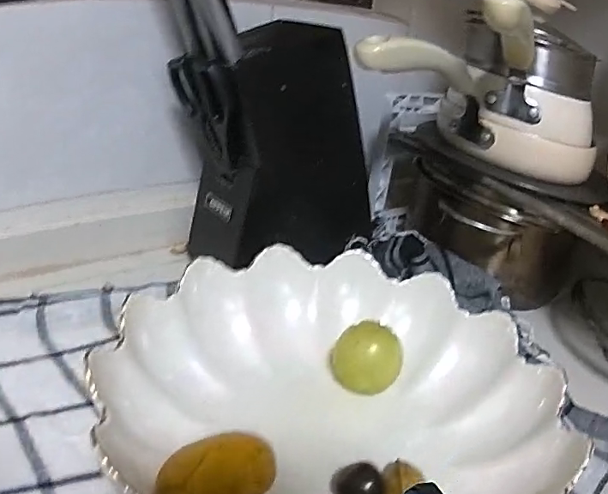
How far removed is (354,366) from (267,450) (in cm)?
11.0

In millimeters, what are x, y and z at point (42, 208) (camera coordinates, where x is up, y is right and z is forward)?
(42, -239, 450)

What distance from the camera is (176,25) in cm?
44.9

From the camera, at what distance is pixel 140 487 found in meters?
0.209

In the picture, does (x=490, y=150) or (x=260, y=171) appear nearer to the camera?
(x=260, y=171)

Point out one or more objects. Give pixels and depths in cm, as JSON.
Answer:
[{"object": "white bowl", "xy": [475, 403], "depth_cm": 34.5}]

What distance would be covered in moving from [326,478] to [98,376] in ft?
0.474

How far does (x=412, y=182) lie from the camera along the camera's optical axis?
22.81 inches

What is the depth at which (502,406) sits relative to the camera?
330 millimetres

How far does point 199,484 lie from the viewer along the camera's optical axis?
0.219 metres

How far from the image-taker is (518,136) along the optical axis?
1.529 feet

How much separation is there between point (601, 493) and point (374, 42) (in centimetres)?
36.0

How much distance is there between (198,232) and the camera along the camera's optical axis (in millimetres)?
493

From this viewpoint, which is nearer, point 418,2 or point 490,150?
point 490,150

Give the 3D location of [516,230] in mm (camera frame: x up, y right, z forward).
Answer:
(22, 203, 477)

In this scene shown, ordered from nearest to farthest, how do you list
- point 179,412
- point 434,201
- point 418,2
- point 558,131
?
point 179,412, point 558,131, point 434,201, point 418,2

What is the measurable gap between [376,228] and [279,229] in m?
0.121

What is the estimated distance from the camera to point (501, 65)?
46.5 cm
